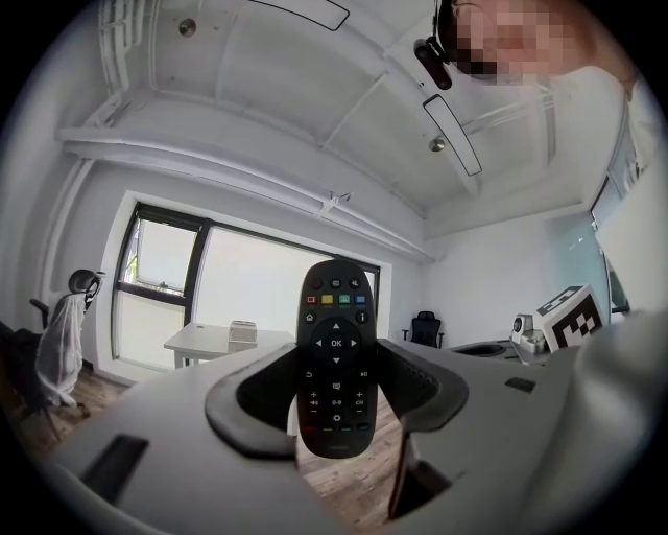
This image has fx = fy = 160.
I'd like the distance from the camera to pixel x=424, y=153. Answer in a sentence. It's 6.2 feet away.
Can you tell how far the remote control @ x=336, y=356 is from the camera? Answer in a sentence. It's roughly 0.3 feet from the lens.
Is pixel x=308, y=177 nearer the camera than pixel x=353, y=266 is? No
